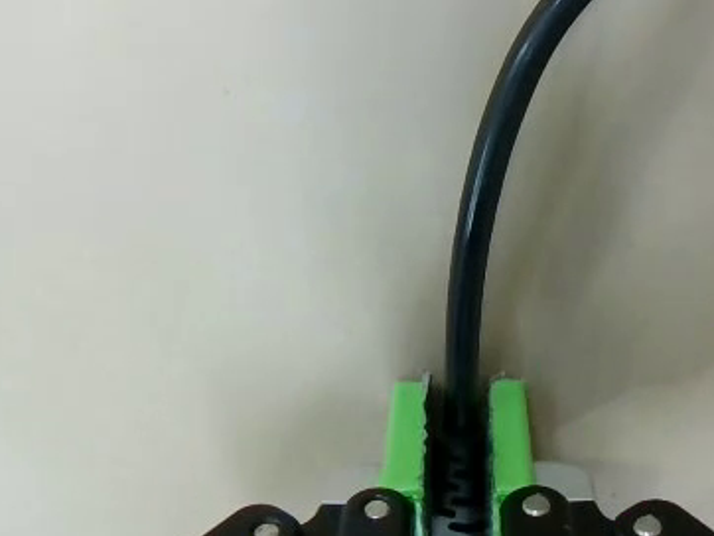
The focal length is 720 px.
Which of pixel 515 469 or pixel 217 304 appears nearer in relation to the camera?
pixel 515 469

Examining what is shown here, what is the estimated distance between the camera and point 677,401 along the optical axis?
0.15 metres

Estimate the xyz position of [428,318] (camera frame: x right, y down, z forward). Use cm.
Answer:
(1.5, 1.1, 15.4)

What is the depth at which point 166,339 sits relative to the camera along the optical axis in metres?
0.17

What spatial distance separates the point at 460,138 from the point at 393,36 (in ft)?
0.08

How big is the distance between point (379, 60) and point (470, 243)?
43 mm

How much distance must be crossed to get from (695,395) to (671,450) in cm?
1.5

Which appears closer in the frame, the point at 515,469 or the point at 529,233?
the point at 515,469

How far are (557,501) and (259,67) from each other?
10.2 cm

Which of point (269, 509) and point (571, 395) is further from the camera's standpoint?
point (571, 395)

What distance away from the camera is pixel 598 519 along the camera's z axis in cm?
10.4

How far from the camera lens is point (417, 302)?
154mm

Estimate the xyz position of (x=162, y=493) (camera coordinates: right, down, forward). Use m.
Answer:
(-0.054, 0.061, 0.185)

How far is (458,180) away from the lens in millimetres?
144

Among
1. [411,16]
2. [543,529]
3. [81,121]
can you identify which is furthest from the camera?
[81,121]

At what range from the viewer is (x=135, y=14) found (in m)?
0.15

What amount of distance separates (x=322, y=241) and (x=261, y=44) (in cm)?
4.4

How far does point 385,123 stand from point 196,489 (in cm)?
10.8

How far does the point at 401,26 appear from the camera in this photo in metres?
0.14

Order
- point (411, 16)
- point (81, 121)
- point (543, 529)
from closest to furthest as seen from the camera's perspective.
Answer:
point (543, 529) → point (411, 16) → point (81, 121)

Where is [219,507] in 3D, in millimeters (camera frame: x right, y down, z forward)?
(-38, 64, 182)

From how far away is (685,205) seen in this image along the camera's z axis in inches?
5.34

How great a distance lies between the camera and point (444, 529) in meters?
0.13
